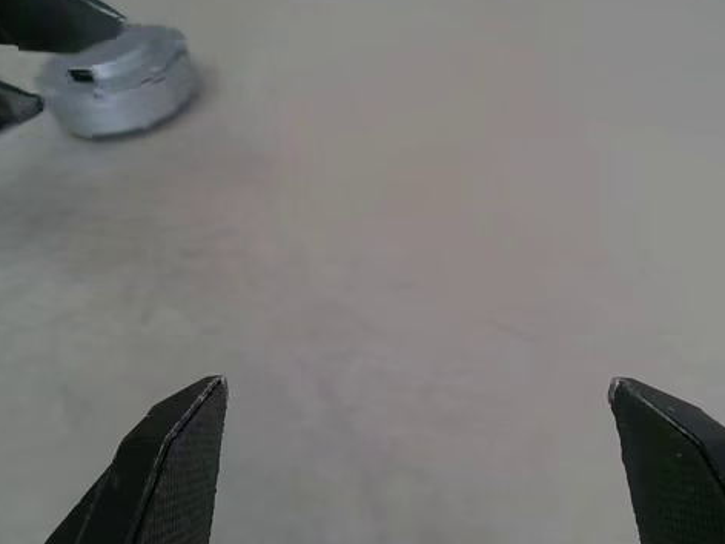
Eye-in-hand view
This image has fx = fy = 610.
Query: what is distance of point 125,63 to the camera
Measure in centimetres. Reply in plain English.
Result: The estimated depth of point 125,63 from the camera is 35.9 centimetres.
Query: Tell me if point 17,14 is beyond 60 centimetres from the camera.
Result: no
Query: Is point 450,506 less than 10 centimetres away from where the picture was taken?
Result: no
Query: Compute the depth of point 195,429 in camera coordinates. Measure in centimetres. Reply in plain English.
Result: Seen from the camera, point 195,429 lies at a depth of 8.7 centimetres.
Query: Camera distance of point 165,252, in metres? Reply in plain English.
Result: Measured from the camera, point 165,252 is 0.288 metres away.
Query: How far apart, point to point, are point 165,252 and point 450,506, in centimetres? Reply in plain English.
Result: The actual distance between point 165,252 and point 450,506 is close to 18.3 centimetres.
